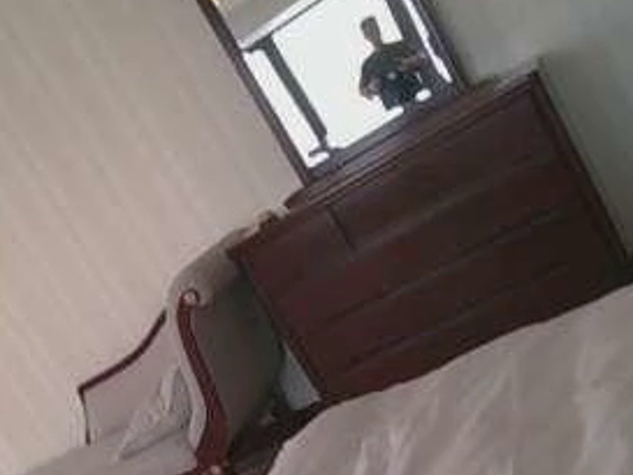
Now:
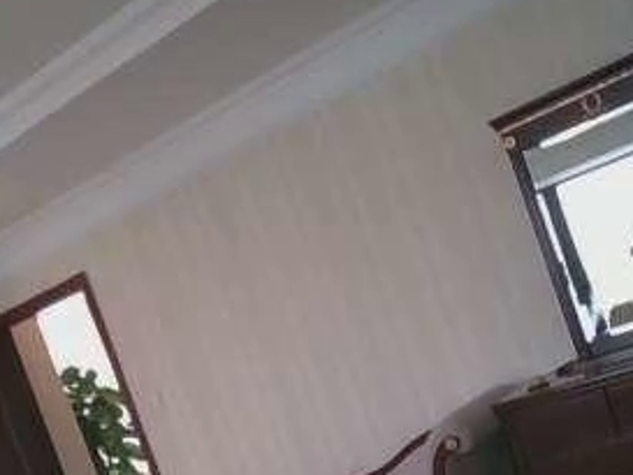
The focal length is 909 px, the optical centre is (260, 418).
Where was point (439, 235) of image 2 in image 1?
[137, 86]
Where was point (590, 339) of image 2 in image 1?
[310, 164]
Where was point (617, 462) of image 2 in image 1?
[359, 279]
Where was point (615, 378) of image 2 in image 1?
[337, 194]
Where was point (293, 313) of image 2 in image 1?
[8, 205]
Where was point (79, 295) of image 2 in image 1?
out of view
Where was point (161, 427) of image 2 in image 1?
out of view
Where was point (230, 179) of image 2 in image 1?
out of view
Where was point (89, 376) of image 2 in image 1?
out of view
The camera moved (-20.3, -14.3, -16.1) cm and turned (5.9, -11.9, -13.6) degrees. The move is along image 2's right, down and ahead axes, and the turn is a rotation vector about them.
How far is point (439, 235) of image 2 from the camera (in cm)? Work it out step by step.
Match in image 1: (137, 86)
Lens distortion: small
Without the rotation = (137, 86) rotated by (-5.9, 11.9, 13.6) degrees = (394, 191)
Disparity in x = 394 - 439 = -45 px
Pixels from centre = 394 - 260 = 134 px
Depth = (focal length · move right - pixels from centre · move ahead) / disparity = (909 · (-20.3) - 134 · (-16.1)) / (-45) = (-18452.7 - (-2157.4)) / (-45) = -16295.3 / (-45) = 362.1 cm
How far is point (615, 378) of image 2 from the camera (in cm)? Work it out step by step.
Match in image 1: (337, 194)
Lens distortion: small
Without the rotation = (337, 194) rotated by (-5.9, 11.9, 13.6) degrees = (570, 330)
Disparity in y = 330 - 378 = -48 px
Pixels from centre = 330 - 418 = -88 px
Depth = (focal length · move down - pixels from centre · move ahead) / disparity = (909 · (-14.3) - (-88) · (-16.1)) / (-48) = (-12998.7 - 1416.8) / (-48) = -14415.5 / (-48) = 300.3 cm
